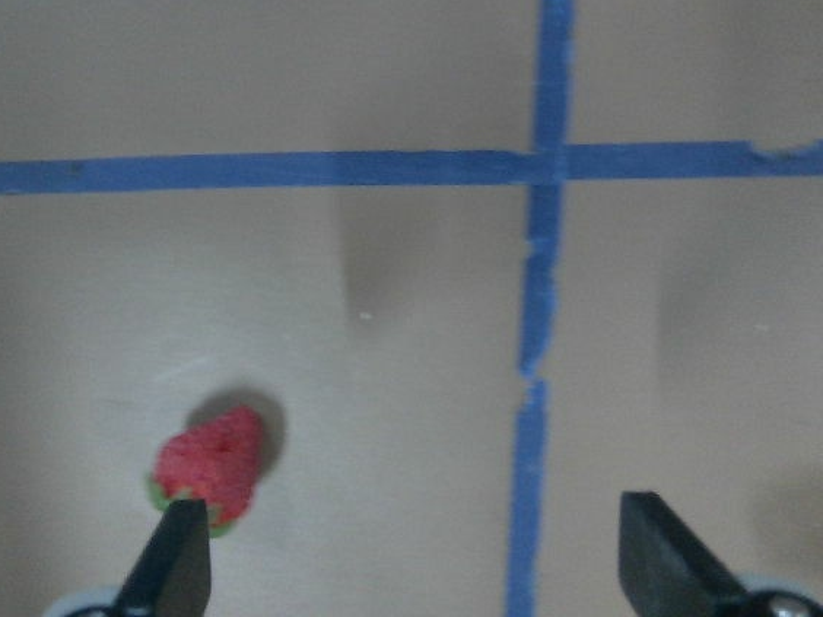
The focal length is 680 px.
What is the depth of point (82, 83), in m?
0.196
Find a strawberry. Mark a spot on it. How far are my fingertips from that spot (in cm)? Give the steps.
Where the fingertips would meet: pixel (409, 512), depth ≈ 16.0 cm
Strawberry: pixel (207, 463), depth ≈ 19.1 cm
Forward = object depth - fingertip depth = 19.1 - 16.0 = 3.1 cm
Right of the fingertips ≈ -5.4 cm
Down from the fingertips ≈ -0.3 cm
Distance = √(forward² + right² + down²) = √(3.1² + (-5.4)² + (-0.3)²) = 6.2 cm
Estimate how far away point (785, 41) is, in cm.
17.6
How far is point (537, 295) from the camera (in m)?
0.195
